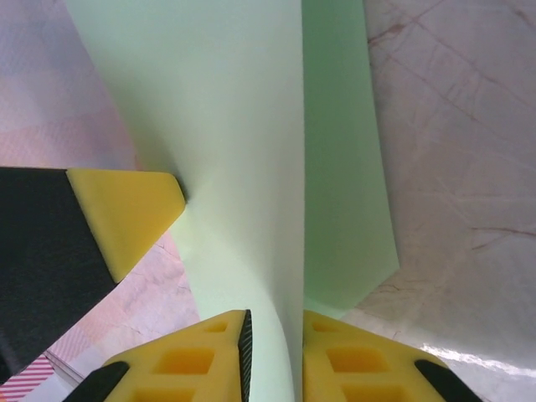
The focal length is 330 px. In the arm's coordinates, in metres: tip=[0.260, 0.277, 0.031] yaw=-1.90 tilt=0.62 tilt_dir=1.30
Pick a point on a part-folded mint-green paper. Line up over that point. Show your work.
Part-folded mint-green paper: at (202, 75)
Spot straight below the gripper: (302, 288)
Error right in the picture ≈ -0.036 m
Error up in the picture ≈ 0.063 m
Picture right, in the arm's axes = (cos(yaw), sin(yaw)) = (cos(-1.90), sin(-1.90)) = (-0.323, -0.946)
Picture up, in the arm's axes = (-sin(yaw), cos(yaw)) = (0.946, -0.323)
Move = error right * picture right + error up * picture up = -0.036 * (-0.323, -0.946) + 0.063 * (0.946, -0.323) = (0.071, 0.014) m
Target = tip + move = (0.260, 0.277) + (0.071, 0.014) = (0.331, 0.291) m
Length of the move = sqrt(0.071^2 + 0.014^2) = 0.072 m
Lined up before moving (within 0.02 m)? 0.072 >= 0.02, so no
